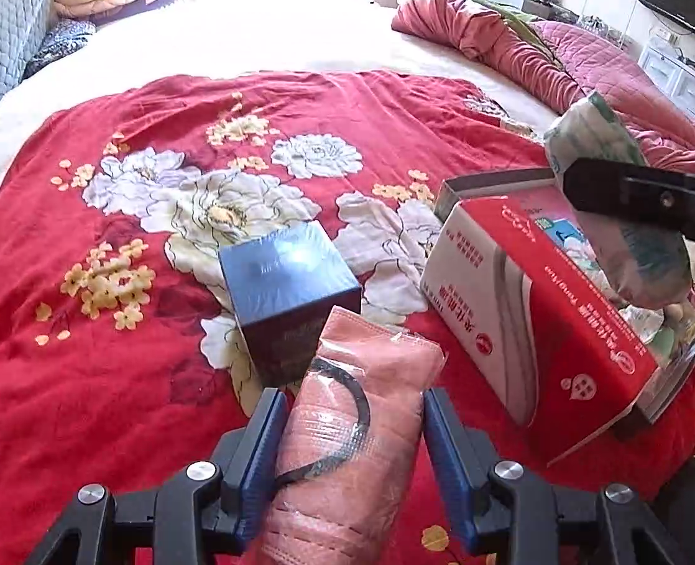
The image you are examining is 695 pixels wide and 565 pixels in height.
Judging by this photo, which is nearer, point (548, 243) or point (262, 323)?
point (262, 323)

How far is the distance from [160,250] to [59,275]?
0.329ft

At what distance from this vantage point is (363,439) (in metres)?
0.10

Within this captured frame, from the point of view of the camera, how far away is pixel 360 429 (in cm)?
10.0

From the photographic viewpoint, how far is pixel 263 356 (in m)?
0.23

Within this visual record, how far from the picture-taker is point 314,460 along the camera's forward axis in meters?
0.09

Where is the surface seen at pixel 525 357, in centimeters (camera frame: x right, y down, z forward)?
(11.2, 4.7, 21.9)

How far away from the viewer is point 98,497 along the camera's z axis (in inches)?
2.37

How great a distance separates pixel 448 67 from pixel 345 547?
0.99 m

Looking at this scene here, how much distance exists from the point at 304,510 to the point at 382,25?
1.40m

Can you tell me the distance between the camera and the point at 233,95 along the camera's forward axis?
50.1 cm

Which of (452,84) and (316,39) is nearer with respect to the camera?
(452,84)

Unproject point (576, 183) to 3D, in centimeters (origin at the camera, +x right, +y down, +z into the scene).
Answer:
(7.6, -3.4, 10.8)

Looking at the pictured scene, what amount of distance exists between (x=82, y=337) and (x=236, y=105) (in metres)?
0.40

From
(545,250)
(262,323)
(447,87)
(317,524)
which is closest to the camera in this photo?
(317,524)

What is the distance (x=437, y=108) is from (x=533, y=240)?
15.81 inches

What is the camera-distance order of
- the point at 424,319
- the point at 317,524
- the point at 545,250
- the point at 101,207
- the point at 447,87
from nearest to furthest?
the point at 317,524 → the point at 545,250 → the point at 424,319 → the point at 101,207 → the point at 447,87

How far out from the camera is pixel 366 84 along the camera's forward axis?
0.62 meters

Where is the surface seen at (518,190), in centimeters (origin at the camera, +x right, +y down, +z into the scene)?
(21.4, -11.7, 43.7)

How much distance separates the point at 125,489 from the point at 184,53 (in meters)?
0.89

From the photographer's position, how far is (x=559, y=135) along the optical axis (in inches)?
4.37

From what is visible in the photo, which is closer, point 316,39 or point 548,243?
point 548,243

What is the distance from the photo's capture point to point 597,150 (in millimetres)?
103
